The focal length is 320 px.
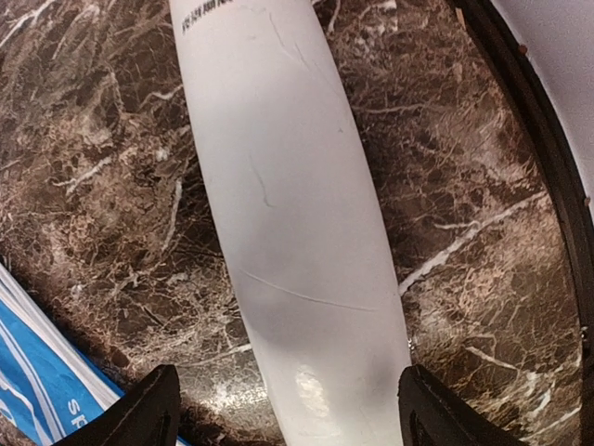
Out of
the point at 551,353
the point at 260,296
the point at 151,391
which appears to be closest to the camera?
the point at 151,391

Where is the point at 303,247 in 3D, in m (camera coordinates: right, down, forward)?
(0.005, 0.008, 0.104)

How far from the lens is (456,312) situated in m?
0.152

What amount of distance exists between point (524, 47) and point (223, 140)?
9.42 inches

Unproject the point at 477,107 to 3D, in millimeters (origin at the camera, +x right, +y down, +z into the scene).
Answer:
(104, -64, 145)

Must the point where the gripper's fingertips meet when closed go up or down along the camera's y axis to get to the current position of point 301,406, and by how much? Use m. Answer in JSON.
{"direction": "down", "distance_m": 0.019}

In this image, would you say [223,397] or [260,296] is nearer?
[260,296]

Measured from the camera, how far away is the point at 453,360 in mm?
153

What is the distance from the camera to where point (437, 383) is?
7.7 cm

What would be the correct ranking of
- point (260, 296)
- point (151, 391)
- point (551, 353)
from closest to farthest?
point (151, 391), point (260, 296), point (551, 353)

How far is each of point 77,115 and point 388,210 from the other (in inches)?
8.38

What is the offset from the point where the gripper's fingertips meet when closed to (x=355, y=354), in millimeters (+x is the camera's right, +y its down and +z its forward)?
(24, -5, 12)

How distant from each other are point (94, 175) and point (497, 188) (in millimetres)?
243

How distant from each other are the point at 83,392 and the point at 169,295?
0.123 metres

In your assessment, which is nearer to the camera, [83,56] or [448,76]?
[448,76]

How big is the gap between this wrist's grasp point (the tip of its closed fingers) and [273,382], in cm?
2.5

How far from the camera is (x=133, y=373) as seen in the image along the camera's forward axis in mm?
184

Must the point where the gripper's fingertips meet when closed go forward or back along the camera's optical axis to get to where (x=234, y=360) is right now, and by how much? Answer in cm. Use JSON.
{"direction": "forward", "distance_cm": 7.8}

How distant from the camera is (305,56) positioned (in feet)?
0.331

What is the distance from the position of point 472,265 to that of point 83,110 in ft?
0.867

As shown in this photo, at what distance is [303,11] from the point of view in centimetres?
10.4

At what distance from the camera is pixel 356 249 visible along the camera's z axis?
107 mm

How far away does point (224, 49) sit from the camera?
98 mm

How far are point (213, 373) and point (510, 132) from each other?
22.3 cm

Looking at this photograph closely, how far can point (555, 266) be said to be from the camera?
0.141 m

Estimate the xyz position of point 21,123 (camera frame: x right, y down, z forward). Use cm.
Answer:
(-22.4, -8.4, 19.2)
